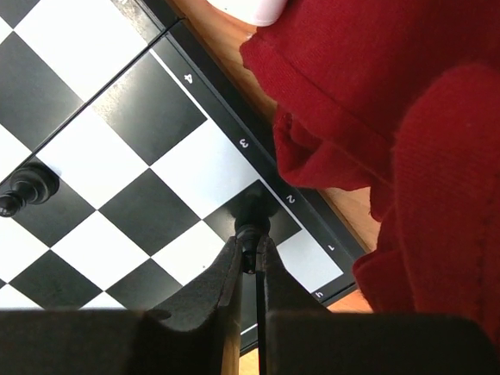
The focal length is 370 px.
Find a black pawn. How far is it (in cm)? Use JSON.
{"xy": [33, 181], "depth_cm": 14.6}
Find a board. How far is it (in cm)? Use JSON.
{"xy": [68, 80], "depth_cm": 13.4}
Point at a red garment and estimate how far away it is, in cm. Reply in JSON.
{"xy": [477, 80], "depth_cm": 6.9}
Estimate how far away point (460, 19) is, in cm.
9.5
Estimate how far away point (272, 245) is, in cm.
13.0
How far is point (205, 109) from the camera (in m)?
0.14
